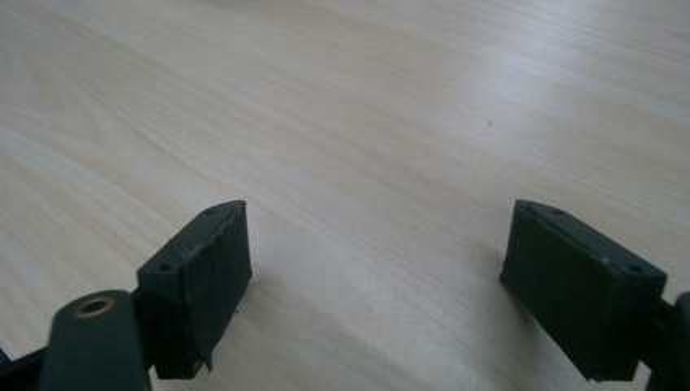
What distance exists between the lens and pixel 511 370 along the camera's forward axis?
3.69 inches

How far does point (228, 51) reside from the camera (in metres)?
0.174

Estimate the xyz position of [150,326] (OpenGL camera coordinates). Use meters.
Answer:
(-0.034, -0.023, -0.061)

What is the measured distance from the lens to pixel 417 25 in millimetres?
179

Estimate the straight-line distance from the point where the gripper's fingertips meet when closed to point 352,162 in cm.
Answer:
2.8

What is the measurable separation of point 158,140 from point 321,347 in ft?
0.345

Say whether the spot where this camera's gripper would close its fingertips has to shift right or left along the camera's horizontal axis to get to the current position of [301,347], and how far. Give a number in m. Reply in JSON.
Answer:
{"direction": "left", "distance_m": 0.021}

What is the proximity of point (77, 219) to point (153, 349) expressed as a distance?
0.295ft

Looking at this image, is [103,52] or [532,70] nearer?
[532,70]

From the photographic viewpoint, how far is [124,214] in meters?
0.125

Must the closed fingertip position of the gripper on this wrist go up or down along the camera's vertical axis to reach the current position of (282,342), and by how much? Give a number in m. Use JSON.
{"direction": "down", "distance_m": 0.035}

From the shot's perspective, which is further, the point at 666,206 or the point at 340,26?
the point at 340,26

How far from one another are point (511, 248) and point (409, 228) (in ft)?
0.114

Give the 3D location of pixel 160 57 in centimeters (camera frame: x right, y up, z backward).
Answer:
(-9.1, 6.8, -17.4)

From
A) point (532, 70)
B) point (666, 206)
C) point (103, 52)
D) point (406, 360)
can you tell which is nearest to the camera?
point (406, 360)

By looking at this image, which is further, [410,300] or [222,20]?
[222,20]

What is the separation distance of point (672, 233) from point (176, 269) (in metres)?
0.142

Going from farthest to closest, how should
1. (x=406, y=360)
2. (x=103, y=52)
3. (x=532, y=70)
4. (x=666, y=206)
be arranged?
(x=103, y=52) > (x=532, y=70) > (x=666, y=206) > (x=406, y=360)

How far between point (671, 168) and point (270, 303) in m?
0.144

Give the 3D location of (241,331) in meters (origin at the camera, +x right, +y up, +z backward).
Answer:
(-0.030, -0.039, -0.102)

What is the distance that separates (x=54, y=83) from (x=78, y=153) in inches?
2.12

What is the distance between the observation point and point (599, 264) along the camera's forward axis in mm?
63

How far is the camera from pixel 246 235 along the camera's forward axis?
9.3 cm

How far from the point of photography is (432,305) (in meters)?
0.103

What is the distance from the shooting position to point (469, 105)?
14.5cm

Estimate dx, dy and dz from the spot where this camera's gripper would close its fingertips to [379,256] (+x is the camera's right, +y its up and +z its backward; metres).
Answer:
(0.002, -0.013, 0.002)

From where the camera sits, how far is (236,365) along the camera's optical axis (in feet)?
0.320
